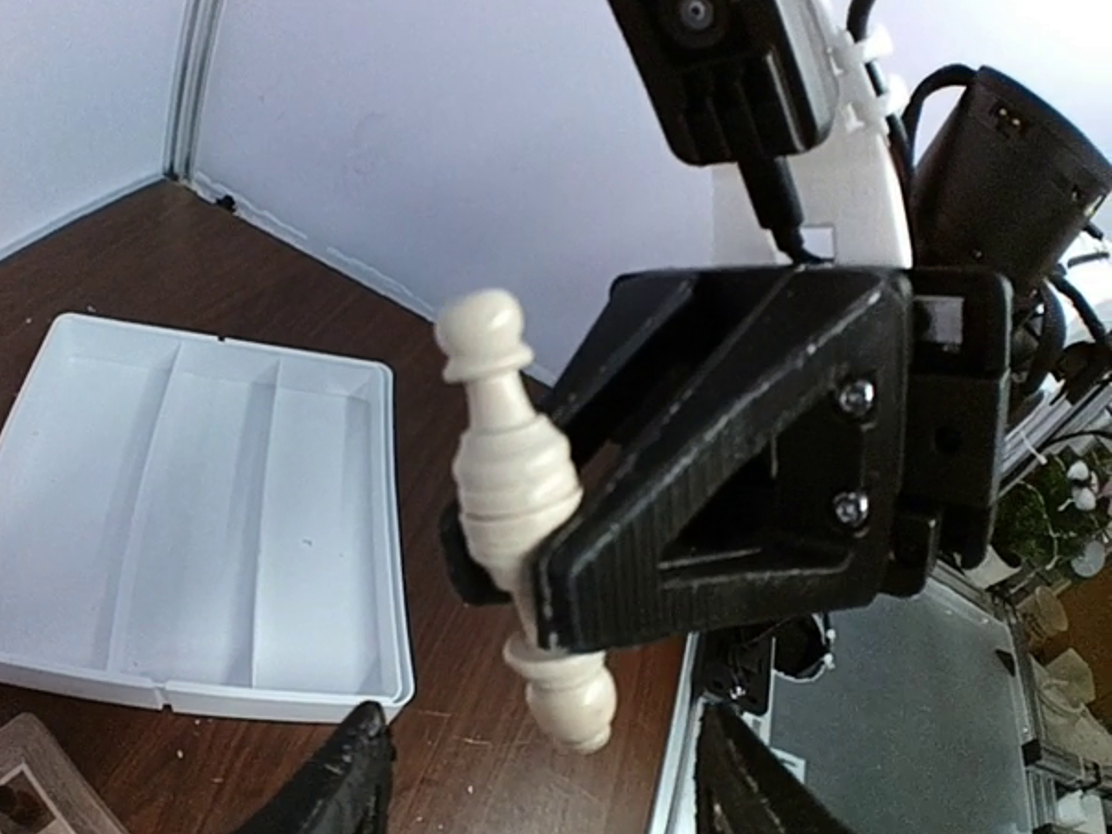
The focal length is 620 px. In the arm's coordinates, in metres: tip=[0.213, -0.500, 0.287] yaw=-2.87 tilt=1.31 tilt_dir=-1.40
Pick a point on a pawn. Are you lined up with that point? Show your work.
Pawn: at (515, 473)
Where the gripper would land if lowered vertically: (545, 735)
Error right in the picture ≈ -0.022 m
Error up in the picture ≈ 0.014 m
Picture right, in the arm's axes = (cos(yaw), sin(yaw)) = (cos(-2.87), sin(-2.87)) = (-0.963, -0.268)
Picture up, in the arm's axes = (-sin(yaw), cos(yaw)) = (0.268, -0.963)
Move = error right * picture right + error up * picture up = -0.022 * (-0.963, -0.268) + 0.014 * (0.268, -0.963) = (0.025, -0.008) m
New position = tip + move = (0.213, -0.500) + (0.025, -0.008) = (0.238, -0.508) m
Distance to move = sqrt(0.025^2 + (-0.008)^2) = 0.026 m
Lined up (within 0.02 m)? 0.026 >= 0.02, so no
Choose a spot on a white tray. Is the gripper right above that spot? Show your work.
White tray: at (179, 541)
Where the gripper would land if lowered vertically: (545, 735)
Error right in the picture ≈ -0.147 m
Error up in the picture ≈ 0.172 m
Picture right, in the arm's axes = (cos(yaw), sin(yaw)) = (cos(-2.87), sin(-2.87)) = (-0.963, -0.268)
Picture up, in the arm's axes = (-sin(yaw), cos(yaw)) = (0.268, -0.963)
Move = error right * picture right + error up * picture up = -0.147 * (-0.963, -0.268) + 0.172 * (0.268, -0.963) = (0.188, -0.126) m
New position = tip + move = (0.213, -0.500) + (0.188, -0.126) = (0.401, -0.626) m
Distance to move = sqrt(0.188^2 + (-0.126)^2) = 0.226 m
Lined up (within 0.02 m)? 0.226 >= 0.02, so no
